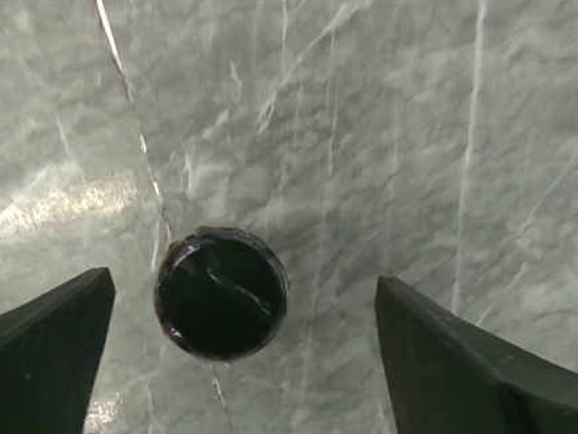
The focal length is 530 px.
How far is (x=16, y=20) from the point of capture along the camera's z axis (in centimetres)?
24.6

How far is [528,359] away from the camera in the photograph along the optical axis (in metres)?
0.090

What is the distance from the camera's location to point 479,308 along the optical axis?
284mm

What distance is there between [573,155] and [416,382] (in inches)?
9.26

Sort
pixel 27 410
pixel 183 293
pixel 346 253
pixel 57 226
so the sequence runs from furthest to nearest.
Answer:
pixel 346 253 → pixel 57 226 → pixel 183 293 → pixel 27 410

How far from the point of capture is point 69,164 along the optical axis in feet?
0.819

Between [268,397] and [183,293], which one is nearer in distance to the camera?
[183,293]

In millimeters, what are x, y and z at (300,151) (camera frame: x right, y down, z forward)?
(6, -33, 269)

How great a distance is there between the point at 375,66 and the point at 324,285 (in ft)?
0.382

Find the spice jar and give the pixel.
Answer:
(221,294)

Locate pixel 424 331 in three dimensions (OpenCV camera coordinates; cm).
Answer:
(2.6, 2.2, 10.4)

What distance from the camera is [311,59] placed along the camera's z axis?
0.271m

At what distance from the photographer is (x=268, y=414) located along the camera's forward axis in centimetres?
26.5

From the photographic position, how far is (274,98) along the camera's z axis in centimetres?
26.7

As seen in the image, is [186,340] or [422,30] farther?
[422,30]

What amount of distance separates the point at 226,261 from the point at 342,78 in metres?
0.153

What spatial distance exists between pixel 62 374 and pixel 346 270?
179mm

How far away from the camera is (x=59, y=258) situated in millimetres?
248
